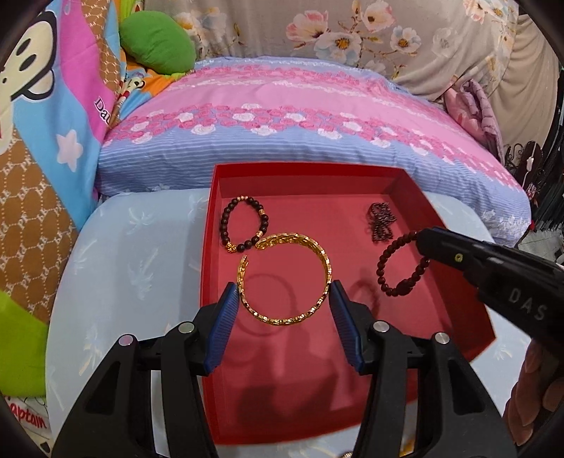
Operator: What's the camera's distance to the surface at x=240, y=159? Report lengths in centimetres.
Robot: 28.3
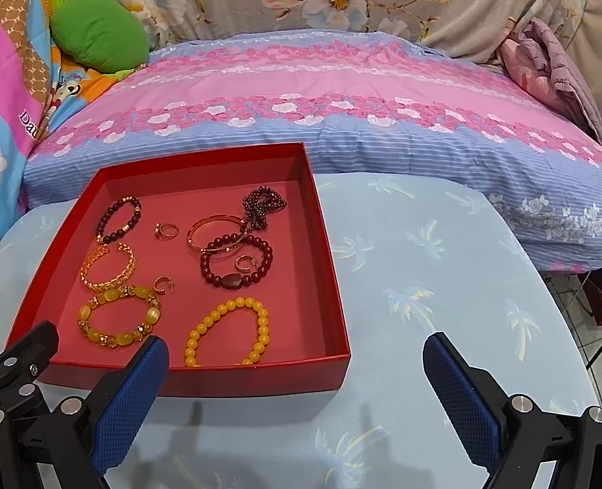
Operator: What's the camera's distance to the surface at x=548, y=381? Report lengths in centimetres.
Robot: 17.1
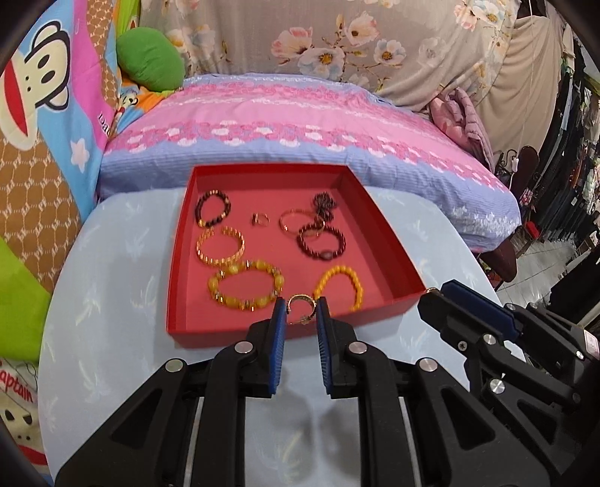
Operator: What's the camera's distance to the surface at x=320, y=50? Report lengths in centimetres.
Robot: 78.8
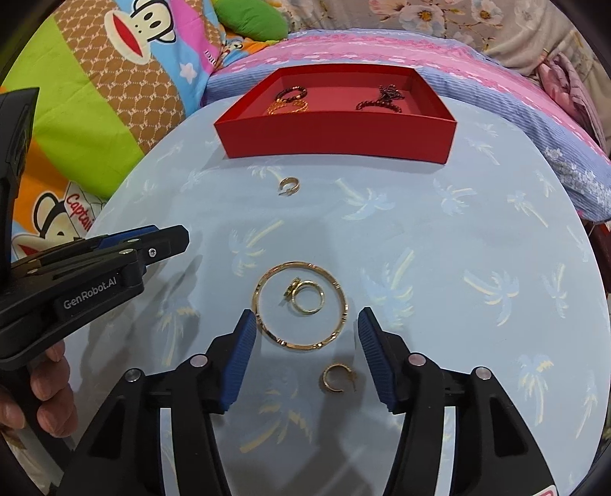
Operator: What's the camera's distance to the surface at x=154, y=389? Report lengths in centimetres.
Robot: 6.2
